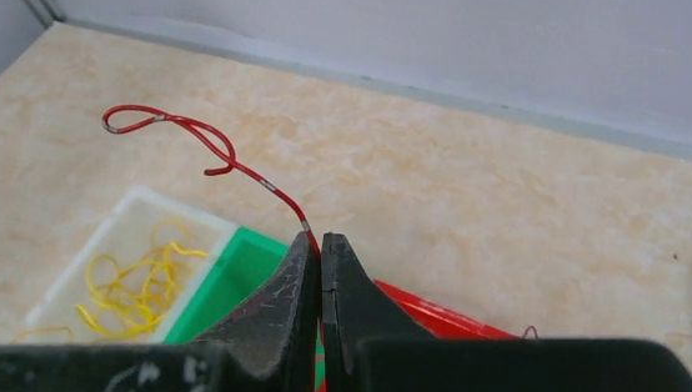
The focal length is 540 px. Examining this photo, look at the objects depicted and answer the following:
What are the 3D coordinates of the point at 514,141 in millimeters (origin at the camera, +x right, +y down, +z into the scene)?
(169, -55, 542)

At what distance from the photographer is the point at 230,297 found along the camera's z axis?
0.442 m

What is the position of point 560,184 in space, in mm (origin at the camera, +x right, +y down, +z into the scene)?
(200, -11, 506)

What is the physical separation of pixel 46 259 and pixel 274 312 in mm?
554

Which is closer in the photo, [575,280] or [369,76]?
[575,280]

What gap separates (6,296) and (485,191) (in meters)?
0.484

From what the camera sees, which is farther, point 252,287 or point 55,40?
point 55,40

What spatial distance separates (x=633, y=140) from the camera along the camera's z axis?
1.714 ft

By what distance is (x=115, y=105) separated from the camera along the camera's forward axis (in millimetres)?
672

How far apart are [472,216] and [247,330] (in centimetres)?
44.0

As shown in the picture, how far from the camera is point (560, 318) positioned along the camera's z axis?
43.8 cm

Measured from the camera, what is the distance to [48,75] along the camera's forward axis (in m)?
0.727

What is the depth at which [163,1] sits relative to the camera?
714 mm

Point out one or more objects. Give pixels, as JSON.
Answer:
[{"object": "red wire", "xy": [209, 142]}]

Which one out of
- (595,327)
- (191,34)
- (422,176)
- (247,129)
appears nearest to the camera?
(595,327)

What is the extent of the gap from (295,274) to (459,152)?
0.457m

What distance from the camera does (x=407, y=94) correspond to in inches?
23.82

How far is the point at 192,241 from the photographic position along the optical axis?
0.482 m
